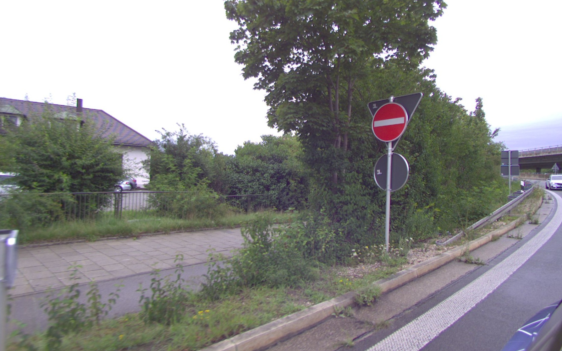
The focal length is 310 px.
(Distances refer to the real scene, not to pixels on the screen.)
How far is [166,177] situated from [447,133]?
34.7ft

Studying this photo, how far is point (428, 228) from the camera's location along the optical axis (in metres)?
7.36

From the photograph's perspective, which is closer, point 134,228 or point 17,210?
point 17,210

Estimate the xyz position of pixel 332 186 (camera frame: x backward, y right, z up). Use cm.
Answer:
(-667, 110, -23)

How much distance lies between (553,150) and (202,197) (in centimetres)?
8015

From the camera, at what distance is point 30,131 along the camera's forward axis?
8.72m

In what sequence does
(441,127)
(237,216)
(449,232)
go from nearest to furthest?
1. (449,232)
2. (441,127)
3. (237,216)

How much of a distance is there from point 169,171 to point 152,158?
42.1 inches

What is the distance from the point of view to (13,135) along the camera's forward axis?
8.62 metres

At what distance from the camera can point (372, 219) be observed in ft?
26.1

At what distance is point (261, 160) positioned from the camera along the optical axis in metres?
16.7

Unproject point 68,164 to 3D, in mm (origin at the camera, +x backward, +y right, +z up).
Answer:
(-8235, -5639, 275)

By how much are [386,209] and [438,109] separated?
4.50 meters

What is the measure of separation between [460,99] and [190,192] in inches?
395

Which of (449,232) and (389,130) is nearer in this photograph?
(389,130)

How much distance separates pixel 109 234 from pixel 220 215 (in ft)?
15.7

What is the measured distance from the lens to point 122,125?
122ft

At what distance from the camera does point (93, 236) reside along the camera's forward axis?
737 centimetres

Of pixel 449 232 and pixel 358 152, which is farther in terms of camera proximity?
pixel 449 232

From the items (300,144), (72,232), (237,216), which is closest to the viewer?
(300,144)

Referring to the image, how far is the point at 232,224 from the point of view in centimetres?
1088

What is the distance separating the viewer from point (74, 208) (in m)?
8.25

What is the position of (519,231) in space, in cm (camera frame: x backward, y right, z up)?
(-798, 606, -136)
